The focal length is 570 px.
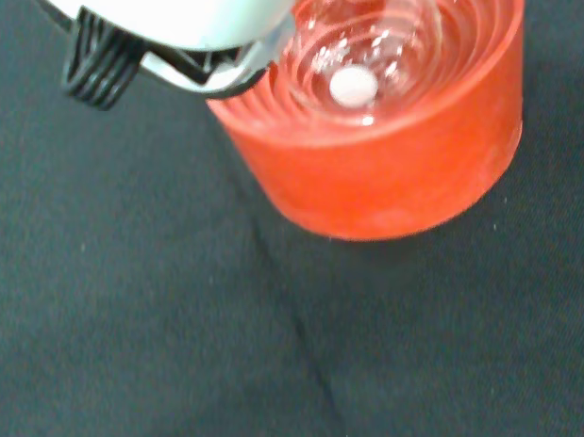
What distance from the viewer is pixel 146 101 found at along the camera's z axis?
0.249 m

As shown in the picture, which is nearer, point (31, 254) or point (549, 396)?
point (549, 396)

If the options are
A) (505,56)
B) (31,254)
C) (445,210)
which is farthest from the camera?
(31,254)

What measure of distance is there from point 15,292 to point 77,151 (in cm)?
6.4

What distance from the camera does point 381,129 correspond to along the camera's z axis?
140mm

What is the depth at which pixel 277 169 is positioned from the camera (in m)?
0.163

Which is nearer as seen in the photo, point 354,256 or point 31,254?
point 354,256

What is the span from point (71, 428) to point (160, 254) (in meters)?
0.062

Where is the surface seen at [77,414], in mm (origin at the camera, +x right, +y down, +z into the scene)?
(-67, 62, 183)

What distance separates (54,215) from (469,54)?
165mm

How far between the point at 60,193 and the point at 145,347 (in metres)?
0.084

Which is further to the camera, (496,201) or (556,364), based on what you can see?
(496,201)

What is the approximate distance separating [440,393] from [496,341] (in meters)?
0.021

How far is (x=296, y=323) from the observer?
0.584ft

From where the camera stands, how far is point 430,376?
0.521ft

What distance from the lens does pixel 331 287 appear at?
0.593ft

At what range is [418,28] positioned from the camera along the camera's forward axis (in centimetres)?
16.8

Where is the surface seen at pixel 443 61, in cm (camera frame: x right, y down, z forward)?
(4.3, -4.5, 16.5)

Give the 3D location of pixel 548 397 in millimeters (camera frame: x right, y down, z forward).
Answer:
(66, 46, 148)

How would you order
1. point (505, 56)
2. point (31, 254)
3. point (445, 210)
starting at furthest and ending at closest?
point (31, 254) > point (445, 210) > point (505, 56)

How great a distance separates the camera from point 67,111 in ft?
0.853

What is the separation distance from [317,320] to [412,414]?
0.039 m

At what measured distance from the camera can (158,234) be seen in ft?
0.691
